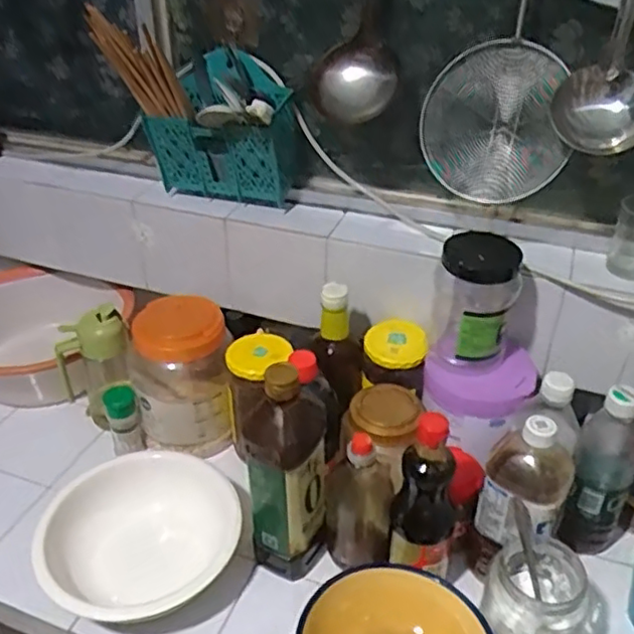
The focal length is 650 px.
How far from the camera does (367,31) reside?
768 mm

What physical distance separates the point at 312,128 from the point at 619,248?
411 millimetres

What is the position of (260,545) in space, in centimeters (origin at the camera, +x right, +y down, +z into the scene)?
(-6.4, 25.9, 73.7)

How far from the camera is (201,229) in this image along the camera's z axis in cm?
92.1

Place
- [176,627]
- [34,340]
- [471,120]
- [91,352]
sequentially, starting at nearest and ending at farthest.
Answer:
[176,627] < [471,120] < [91,352] < [34,340]

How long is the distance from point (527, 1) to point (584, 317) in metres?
0.36

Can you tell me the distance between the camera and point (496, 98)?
0.76 meters

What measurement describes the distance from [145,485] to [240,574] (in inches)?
6.34

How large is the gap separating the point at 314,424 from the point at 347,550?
17.0 centimetres

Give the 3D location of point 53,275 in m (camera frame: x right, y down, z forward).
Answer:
(-0.442, -0.070, 1.096)

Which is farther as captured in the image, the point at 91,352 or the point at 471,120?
the point at 91,352

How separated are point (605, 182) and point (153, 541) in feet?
2.27

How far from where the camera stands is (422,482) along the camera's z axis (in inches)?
25.02

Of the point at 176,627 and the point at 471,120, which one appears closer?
the point at 176,627

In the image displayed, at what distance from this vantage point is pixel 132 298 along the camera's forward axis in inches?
40.96

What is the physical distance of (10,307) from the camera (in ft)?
3.64

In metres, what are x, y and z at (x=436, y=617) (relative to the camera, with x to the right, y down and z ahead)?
(0.113, 0.284, 0.617)

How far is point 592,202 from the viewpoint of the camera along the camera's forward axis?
0.80 meters

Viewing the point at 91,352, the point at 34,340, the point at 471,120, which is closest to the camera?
the point at 471,120

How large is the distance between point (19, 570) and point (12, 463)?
181 millimetres

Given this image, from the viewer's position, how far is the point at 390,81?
730mm

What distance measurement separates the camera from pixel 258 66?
2.769 feet

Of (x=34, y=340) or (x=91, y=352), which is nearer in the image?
(x=91, y=352)
